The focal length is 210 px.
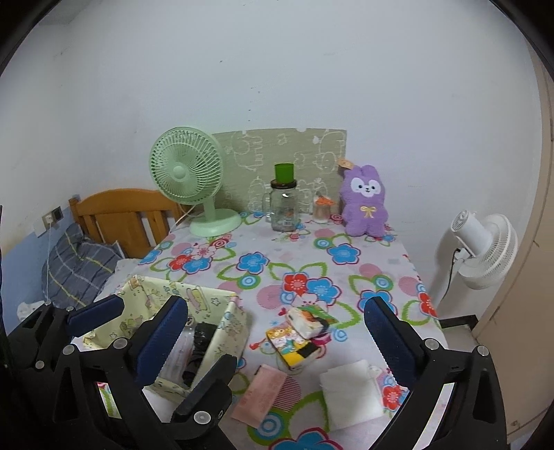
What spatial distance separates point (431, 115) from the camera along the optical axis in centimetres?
46.7

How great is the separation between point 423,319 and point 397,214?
0.464m

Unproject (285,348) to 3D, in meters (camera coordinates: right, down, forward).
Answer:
(0.015, 0.156, 0.273)

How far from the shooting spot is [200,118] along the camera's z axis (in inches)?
24.10

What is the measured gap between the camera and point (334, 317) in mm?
340

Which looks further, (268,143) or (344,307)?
(268,143)

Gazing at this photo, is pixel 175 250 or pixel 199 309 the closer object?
pixel 199 309

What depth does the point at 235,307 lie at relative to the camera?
0.262 m

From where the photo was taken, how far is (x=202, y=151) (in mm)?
456

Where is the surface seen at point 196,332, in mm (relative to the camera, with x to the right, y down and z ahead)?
(-111, 136, 267)

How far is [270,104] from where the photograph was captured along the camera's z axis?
56.6 cm

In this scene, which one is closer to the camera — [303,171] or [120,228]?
[303,171]

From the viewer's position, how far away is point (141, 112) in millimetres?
609

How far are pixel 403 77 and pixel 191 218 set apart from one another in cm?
87.8

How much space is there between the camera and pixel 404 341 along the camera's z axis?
66 mm

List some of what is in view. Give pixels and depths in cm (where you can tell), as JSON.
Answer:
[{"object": "pale yellow fabric box", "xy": [239, 312], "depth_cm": 27.2}, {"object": "pink packet", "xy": [260, 395], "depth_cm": 22.1}, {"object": "purple plush bunny", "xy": [365, 204], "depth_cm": 54.7}, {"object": "white floor fan", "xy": [485, 253]}]

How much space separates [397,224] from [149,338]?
796 mm

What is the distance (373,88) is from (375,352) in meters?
0.677
